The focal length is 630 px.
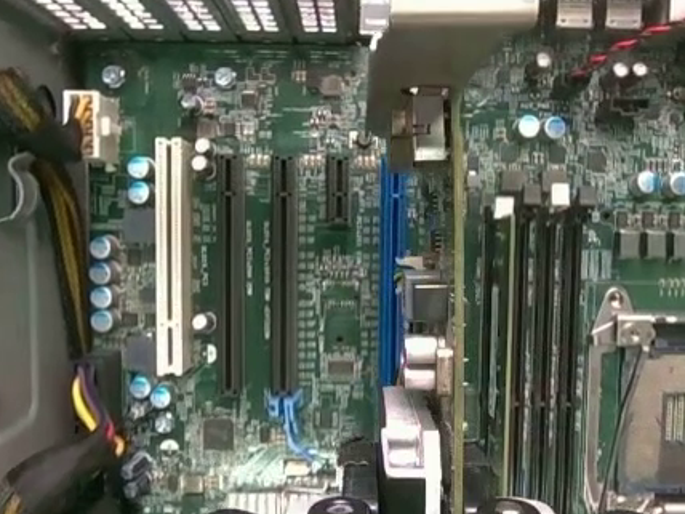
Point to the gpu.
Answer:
(423, 359)

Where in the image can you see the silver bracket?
(447, 15)

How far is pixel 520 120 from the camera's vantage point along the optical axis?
0.757ft

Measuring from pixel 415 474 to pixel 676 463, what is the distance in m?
0.17

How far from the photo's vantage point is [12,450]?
0.671ft

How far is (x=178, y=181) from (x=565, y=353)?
0.523 ft

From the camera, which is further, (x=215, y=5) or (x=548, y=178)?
(x=548, y=178)

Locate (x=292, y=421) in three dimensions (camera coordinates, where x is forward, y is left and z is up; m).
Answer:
(0.234, 0.019, -0.061)

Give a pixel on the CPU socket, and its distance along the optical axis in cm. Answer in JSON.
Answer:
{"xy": [679, 413], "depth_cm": 24.1}

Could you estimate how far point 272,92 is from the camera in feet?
0.79

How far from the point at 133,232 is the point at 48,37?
0.07m

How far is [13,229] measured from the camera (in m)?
0.21

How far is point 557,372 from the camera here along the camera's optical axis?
0.24 metres

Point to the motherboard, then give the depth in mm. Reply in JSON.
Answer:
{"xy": [325, 297], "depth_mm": 243}

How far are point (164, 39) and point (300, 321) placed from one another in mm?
117

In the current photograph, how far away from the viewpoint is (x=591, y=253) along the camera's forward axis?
0.788 ft

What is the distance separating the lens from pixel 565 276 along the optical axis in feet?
0.78

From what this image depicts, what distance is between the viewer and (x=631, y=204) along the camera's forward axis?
239mm

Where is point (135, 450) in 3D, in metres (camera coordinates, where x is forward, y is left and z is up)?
(0.248, 0.081, -0.076)
